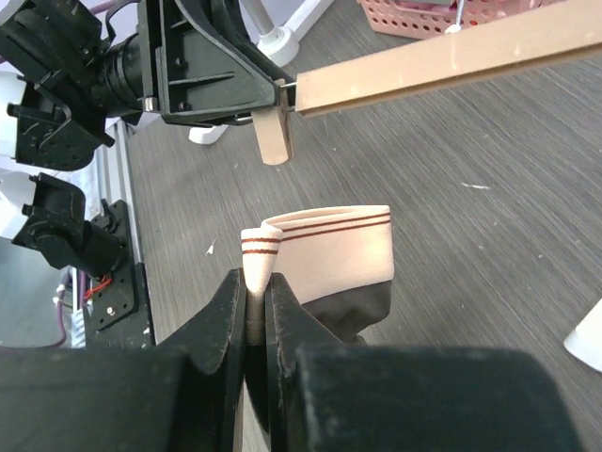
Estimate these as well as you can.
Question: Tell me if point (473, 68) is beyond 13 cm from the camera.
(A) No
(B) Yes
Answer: (B) Yes

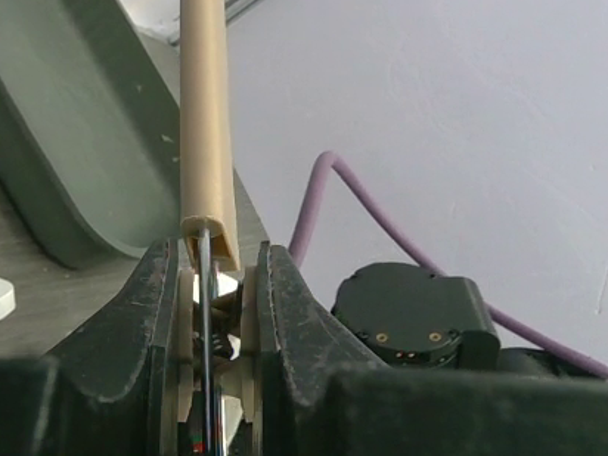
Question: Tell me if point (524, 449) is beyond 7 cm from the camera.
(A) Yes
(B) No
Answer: (B) No

